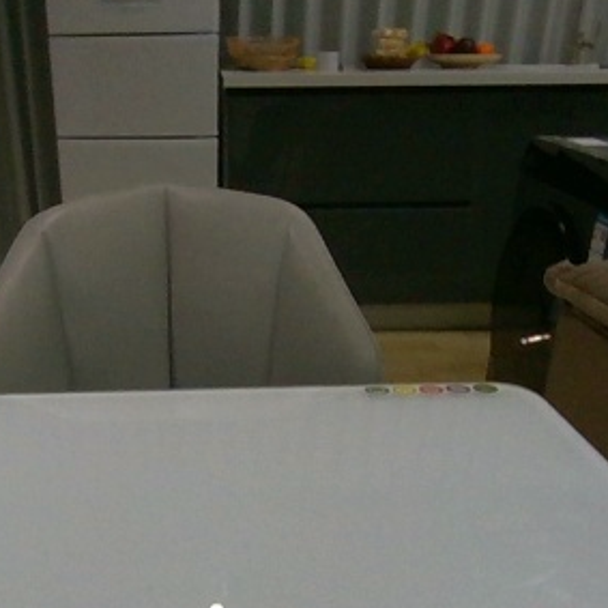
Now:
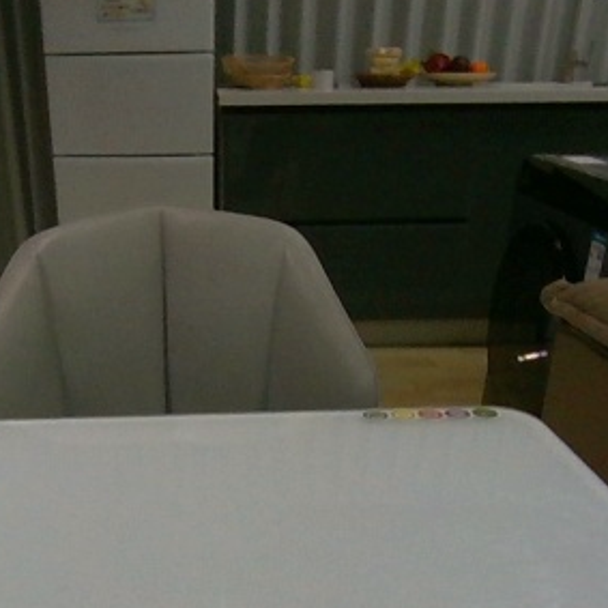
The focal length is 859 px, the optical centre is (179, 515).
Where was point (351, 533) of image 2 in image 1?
[353, 505]
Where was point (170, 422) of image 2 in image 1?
[174, 396]
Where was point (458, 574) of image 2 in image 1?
[458, 544]
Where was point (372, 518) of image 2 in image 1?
[374, 491]
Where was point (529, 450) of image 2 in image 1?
[530, 425]
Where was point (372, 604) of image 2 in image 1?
[374, 572]
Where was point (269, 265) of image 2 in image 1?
[273, 242]
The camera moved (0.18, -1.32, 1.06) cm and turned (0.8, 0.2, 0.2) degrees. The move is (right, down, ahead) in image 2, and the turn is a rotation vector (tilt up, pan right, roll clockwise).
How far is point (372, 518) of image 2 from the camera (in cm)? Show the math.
In image 1: (374, 491)
Lens distortion: small
Corrected for the turn = (374, 491) rotated by (-0.8, -0.2, -0.2) degrees = (371, 502)
Parallax in y = 502 - 518 = -16 px
Pixels from centre = 502 - 515 = -13 px
Depth = (focal length · move down - pixels from centre · move ahead) / parallax = (859 · (-1.32) - (-13) · 1.06) / (-16) = (-1133.88 - (-13.78)) / (-16) = -1120.1 / (-16) = 70.0 cm
